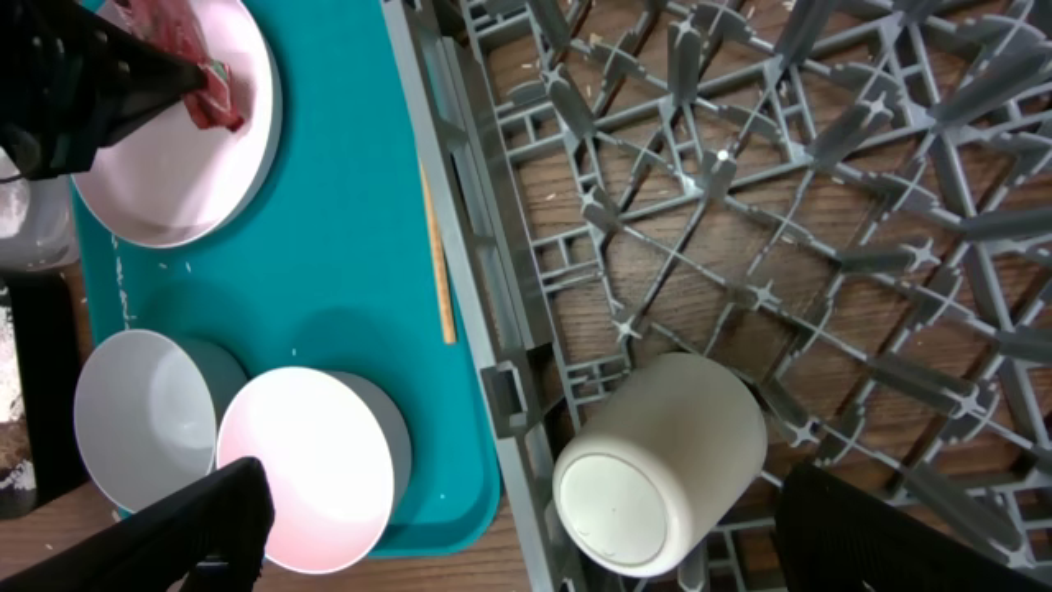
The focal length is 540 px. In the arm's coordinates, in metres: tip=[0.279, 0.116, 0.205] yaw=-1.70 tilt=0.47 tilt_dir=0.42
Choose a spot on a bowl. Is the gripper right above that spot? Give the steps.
Bowl: at (313, 420)
Going straight down, the gripper lands at: (617, 347)
Offset right in the picture ≈ -0.185 m
Offset up in the picture ≈ -0.051 m
Picture right, in the arm's axes = (cos(yaw), sin(yaw)) = (cos(-1.70), sin(-1.70)) = (-0.129, -0.992)
Picture up, in the arm's axes = (-sin(yaw), cos(yaw)) = (0.992, -0.129)
Move = offset right × picture right + offset up × picture up = -0.185 × (-0.129, -0.992) + (-0.051) × (0.992, -0.129) = (-0.027, 0.190) m
Goal = tip + move = (0.279, 0.116) + (-0.027, 0.190) = (0.252, 0.306) m
Distance to move = √((-0.027)² + 0.190²) = 0.192 m
Lined up (within 0.02 m)? 0.192 ≥ 0.02, so no
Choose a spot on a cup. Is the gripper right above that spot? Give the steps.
Cup: at (659, 466)
Going straight down, the gripper lands at: (617, 347)
Offset right in the picture ≈ 0.024 m
Offset up in the picture ≈ -0.027 m
Picture right, in the arm's axes = (cos(yaw), sin(yaw)) = (cos(-1.70), sin(-1.70)) = (-0.129, -0.992)
Picture up, in the arm's axes = (-sin(yaw), cos(yaw)) = (0.992, -0.129)
Move = offset right × picture right + offset up × picture up = 0.024 × (-0.129, -0.992) + (-0.027) × (0.992, -0.129) = (-0.030, -0.020) m
Goal = tip + move = (0.279, 0.116) + (-0.030, -0.020) = (0.249, 0.096) m
Distance to move = √((-0.030)² + (-0.020)²) = 0.036 m
Lined up (within 0.02 m)? 0.036 ≥ 0.02, so no
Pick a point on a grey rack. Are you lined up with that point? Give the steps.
Grey rack: at (977, 112)
Going straight down, the gripper lands at: (617, 347)
Offset right in the picture ≈ 0.152 m
Offset up in the picture ≈ 0.109 m
Picture right, in the arm's axes = (cos(yaw), sin(yaw)) = (cos(-1.70), sin(-1.70)) = (-0.129, -0.992)
Picture up, in the arm's axes = (-sin(yaw), cos(yaw)) = (0.992, -0.129)
Move = offset right × picture right + offset up × picture up = 0.152 × (-0.129, -0.992) + 0.109 × (0.992, -0.129) = (0.089, -0.165) m
Goal = tip + move = (0.279, 0.116) + (0.089, -0.165) = (0.368, -0.049) m
Distance to move = √(0.089² + (-0.165)²) = 0.187 m
Lined up (within 0.02 m)? 0.187 ≥ 0.02, so no
